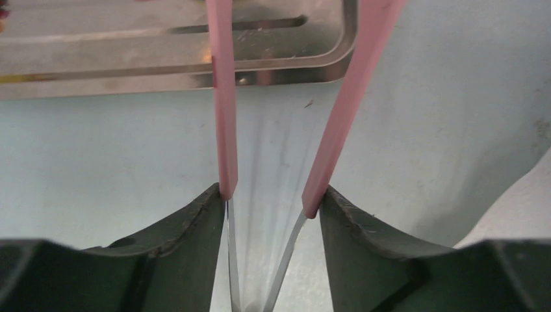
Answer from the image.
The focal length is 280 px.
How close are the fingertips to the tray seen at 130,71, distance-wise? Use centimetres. 13.3 cm
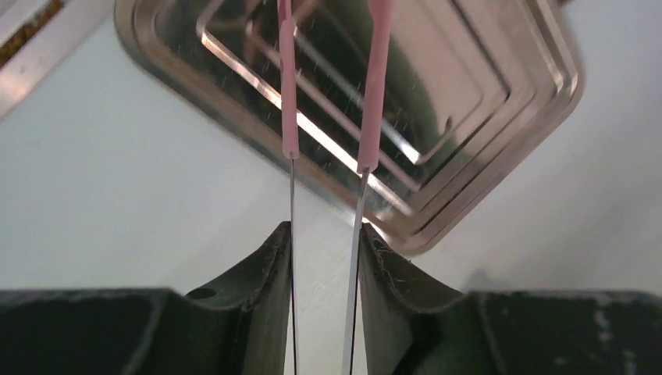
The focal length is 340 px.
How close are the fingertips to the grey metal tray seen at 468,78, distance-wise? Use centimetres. 23.0 cm
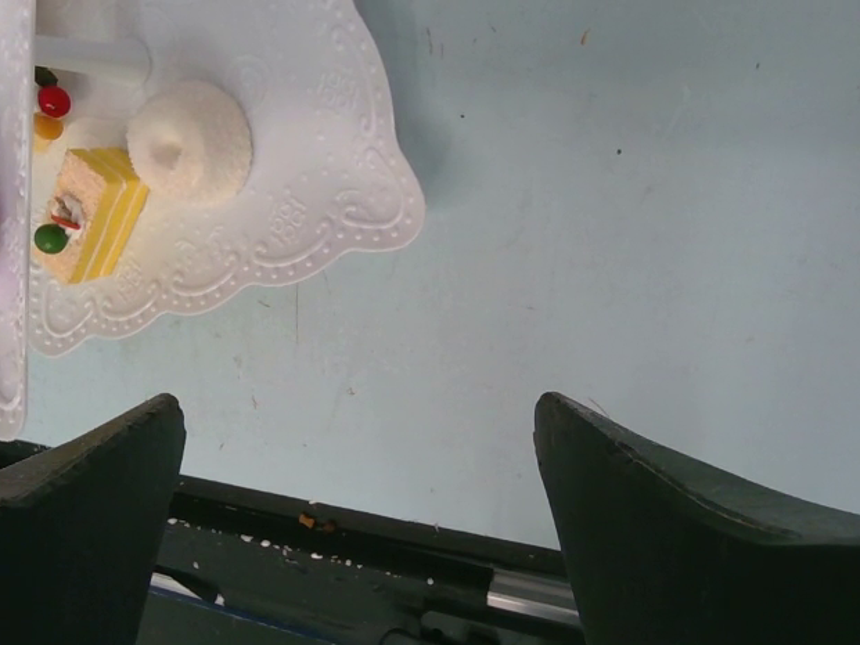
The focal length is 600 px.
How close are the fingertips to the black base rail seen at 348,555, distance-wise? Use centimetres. 21.7 cm
